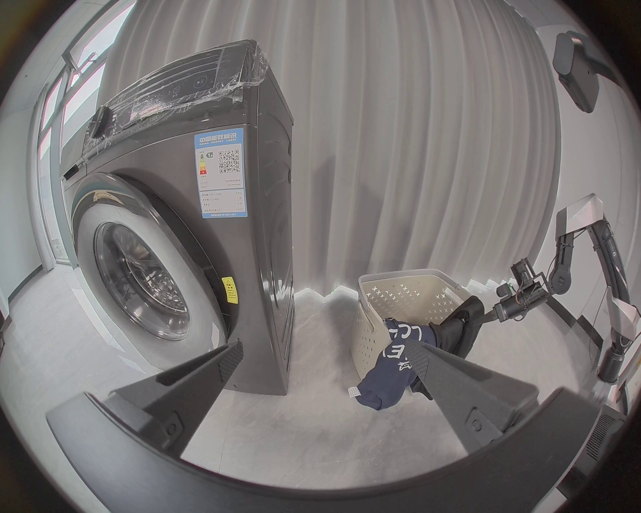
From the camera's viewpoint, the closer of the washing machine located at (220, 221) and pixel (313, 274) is the washing machine located at (220, 221).
